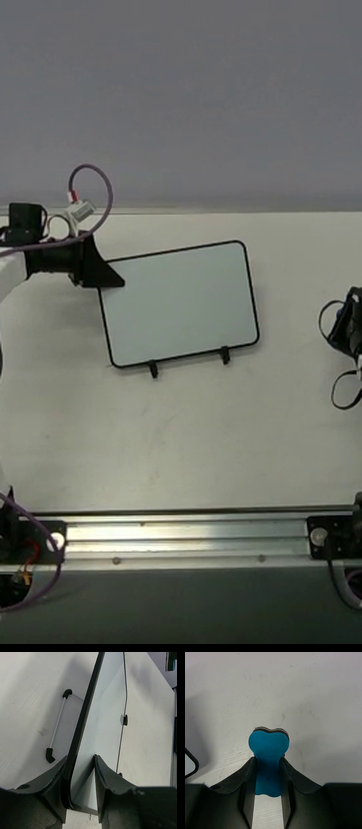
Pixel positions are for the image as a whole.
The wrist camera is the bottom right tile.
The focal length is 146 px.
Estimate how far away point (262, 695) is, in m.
0.30
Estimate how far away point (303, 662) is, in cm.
29.2
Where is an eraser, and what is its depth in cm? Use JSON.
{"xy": [268, 749], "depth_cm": 13.7}
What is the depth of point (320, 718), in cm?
27.1
